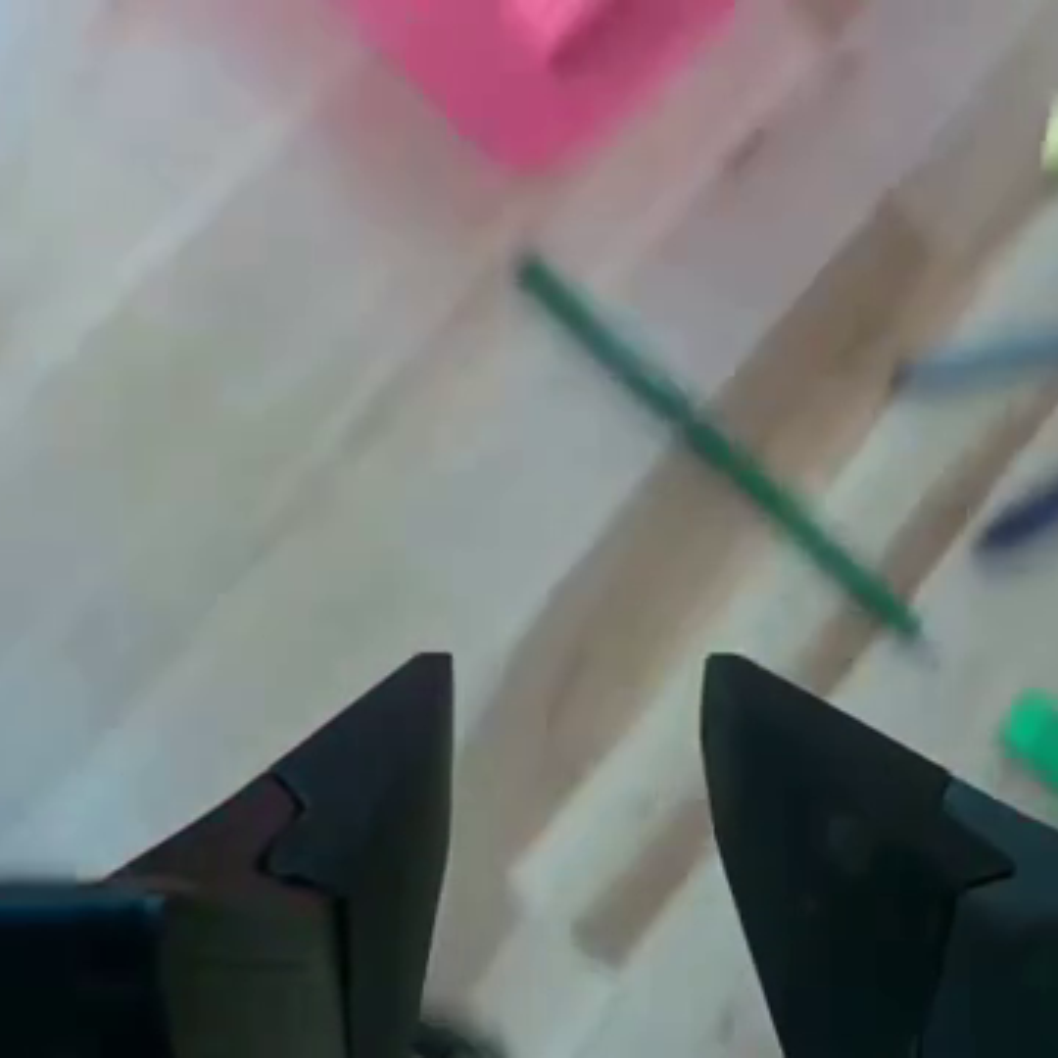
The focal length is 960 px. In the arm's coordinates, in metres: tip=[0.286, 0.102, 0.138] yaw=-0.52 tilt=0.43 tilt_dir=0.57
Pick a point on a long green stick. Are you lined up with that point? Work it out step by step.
Long green stick: at (718, 451)
Going straight down, the gripper lands at: (429, 623)
Error right in the picture: about 0.085 m
Error up in the picture: about 0.049 m
Picture right, in the arm's axes = (cos(yaw), sin(yaw)) = (cos(-0.52), sin(-0.52)) = (0.868, -0.497)
Picture up, in the arm's axes = (-sin(yaw), cos(yaw)) = (0.497, 0.868)
Move = error right * picture right + error up * picture up = 0.085 * (0.868, -0.497) + 0.049 * (0.497, 0.868) = (0.098, 0.000) m
Goal = tip + move = (0.286, 0.102) + (0.098, 0.000) = (0.384, 0.102) m
Length of the move = sqrt(0.098^2 + 0.000^2) = 0.098 m
Lined up (within 0.02 m)? 0.098 >= 0.02, so no
